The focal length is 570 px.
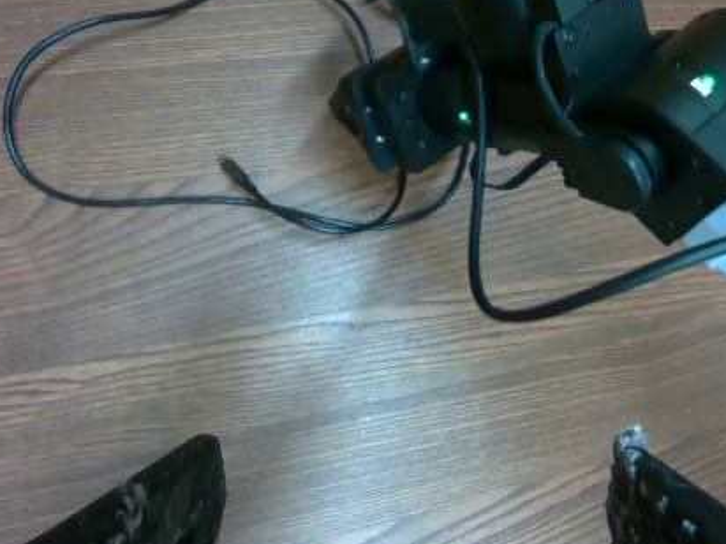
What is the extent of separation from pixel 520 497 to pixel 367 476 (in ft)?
0.417

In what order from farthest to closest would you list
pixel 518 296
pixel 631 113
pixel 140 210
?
pixel 518 296 > pixel 140 210 > pixel 631 113

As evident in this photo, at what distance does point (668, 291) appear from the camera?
491 mm

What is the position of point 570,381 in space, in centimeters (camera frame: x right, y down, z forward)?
(17.6, 9.3, 46.9)

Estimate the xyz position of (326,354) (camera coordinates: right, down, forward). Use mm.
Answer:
(-26, 64, 447)

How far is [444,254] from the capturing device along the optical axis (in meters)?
0.468

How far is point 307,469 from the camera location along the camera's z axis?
0.435 meters

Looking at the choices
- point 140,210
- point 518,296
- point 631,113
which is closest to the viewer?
point 631,113

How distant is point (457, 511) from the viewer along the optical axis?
445mm

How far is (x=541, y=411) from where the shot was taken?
0.463 metres

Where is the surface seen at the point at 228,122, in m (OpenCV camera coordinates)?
(-0.103, -0.117, 0.458)

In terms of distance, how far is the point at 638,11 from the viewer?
23.4cm

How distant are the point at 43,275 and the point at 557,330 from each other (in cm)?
39.5

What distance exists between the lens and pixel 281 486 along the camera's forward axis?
0.431 metres

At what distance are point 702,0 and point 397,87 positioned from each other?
0.414 m

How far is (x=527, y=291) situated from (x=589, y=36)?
10.88 inches

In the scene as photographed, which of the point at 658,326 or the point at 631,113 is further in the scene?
the point at 658,326

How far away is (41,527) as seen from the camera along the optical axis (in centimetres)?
40.9

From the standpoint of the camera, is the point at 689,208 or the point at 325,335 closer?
the point at 689,208

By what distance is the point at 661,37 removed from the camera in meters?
0.244

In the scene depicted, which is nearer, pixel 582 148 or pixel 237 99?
pixel 582 148

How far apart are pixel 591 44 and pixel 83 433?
402 mm

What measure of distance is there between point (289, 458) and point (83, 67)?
13.01 inches
